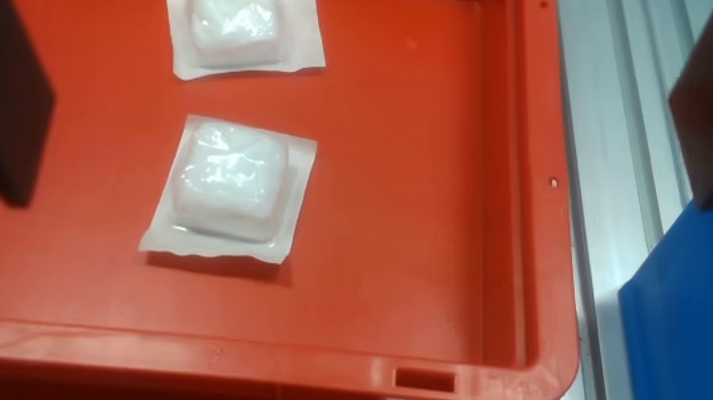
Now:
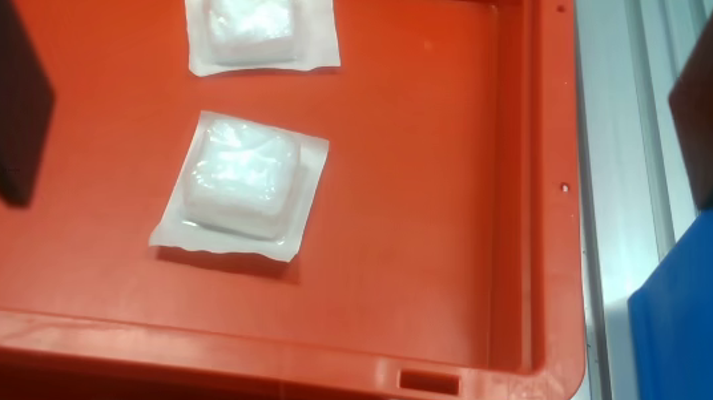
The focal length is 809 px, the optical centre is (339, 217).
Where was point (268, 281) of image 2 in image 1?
[259, 283]
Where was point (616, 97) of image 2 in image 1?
[600, 91]
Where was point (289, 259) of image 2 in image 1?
[280, 261]
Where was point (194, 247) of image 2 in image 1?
[185, 252]
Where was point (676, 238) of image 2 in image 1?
[664, 230]
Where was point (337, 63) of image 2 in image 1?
[322, 63]
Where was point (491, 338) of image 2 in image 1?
[484, 334]
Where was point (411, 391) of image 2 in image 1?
[407, 389]
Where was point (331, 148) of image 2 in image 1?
[319, 148]
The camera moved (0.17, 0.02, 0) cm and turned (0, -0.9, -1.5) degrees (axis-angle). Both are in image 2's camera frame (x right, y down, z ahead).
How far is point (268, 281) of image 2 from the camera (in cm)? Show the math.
Match in image 1: (259, 283)
Lens distortion: small
Without the rotation = (259, 283) rotated by (0, 0.9, 1.5) degrees = (270, 281)
Parallax in x = 270 − 268 = 2 px, too small to triangulate
Depth ≈ 39.4 cm
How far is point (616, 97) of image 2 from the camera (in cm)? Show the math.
Match in image 1: (600, 91)
Lens distortion: small
Without the rotation = (600, 91) rotated by (0, 0.9, 1.5) degrees = (617, 97)
Parallax in x = 617 − 616 = 1 px, too small to triangulate
Depth ≈ 46.5 cm
